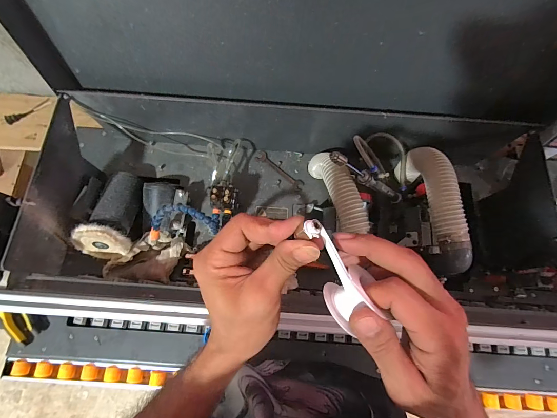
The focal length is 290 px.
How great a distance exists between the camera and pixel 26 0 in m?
0.437

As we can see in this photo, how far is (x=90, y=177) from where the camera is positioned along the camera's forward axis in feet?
1.998

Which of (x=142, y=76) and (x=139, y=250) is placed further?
(x=139, y=250)

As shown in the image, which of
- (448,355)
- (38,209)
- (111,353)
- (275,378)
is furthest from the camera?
(111,353)

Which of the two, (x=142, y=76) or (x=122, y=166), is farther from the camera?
(x=122, y=166)

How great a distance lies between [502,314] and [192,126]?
30.64 inches

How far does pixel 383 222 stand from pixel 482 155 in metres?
0.304

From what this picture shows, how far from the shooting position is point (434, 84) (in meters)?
0.598

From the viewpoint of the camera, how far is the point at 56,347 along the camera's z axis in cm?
58.9

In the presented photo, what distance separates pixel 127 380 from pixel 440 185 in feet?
2.342

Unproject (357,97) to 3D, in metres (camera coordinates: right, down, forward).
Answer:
(0.183, -0.259, 0.679)

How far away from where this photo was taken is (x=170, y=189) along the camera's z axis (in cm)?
65.7

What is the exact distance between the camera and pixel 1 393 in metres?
1.220

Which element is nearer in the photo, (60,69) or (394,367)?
(394,367)

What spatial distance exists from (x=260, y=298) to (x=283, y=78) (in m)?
0.584

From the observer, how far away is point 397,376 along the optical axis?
201 millimetres

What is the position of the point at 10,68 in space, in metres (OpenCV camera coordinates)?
(-0.763, -0.399, 0.830)

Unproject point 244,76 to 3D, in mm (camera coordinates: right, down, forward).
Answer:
(-75, -291, 640)

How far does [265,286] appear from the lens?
222mm

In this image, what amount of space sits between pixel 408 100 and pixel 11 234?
0.781 m

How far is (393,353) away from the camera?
20.2cm

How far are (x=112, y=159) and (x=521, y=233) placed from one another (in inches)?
36.37

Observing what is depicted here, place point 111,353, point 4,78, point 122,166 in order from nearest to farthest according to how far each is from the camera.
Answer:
point 111,353 → point 122,166 → point 4,78
